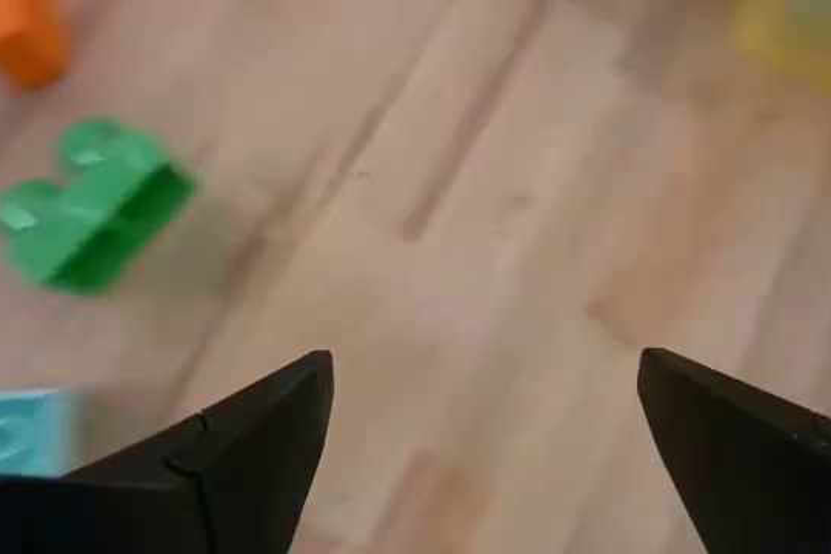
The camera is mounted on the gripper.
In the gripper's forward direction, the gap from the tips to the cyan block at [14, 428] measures 1.9 in.
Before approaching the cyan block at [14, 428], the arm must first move 6.4 in to the left and 2.1 in down.
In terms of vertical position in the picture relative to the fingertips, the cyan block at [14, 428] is further down.
